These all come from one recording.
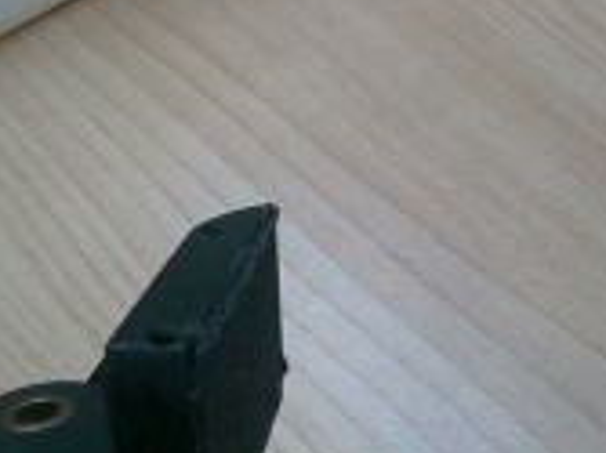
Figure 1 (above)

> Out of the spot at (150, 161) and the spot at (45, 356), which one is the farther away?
Looks like the spot at (150, 161).
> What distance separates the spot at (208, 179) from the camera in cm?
Close to 21.8 cm.
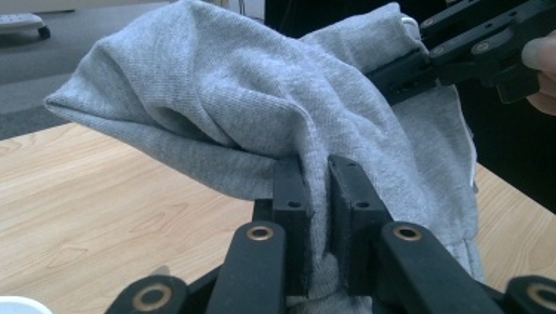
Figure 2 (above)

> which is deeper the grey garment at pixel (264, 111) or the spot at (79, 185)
The spot at (79, 185) is farther.
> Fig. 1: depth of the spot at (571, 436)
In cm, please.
Maybe 15.8 cm.
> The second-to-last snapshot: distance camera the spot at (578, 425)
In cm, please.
Estimated at 15.9 cm.
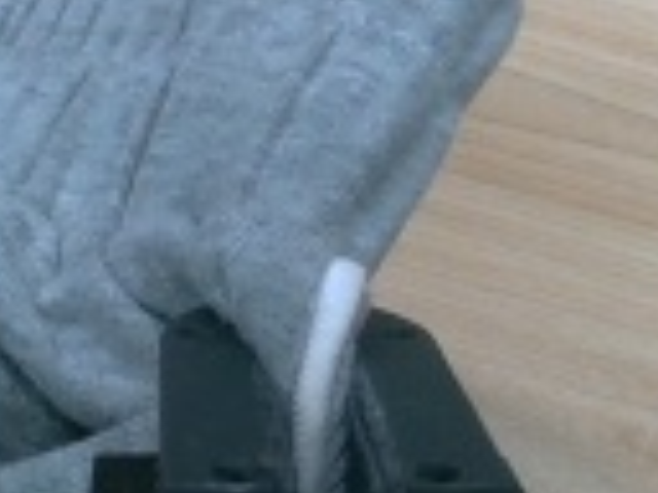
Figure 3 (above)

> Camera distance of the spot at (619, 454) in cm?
About 17.5 cm.
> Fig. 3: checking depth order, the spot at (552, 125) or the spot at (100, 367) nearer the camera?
Pretty sure it's the spot at (100, 367).
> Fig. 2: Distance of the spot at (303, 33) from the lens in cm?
That's 140.3 cm.
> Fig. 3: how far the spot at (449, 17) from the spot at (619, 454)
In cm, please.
About 8.6 cm, straight-line.
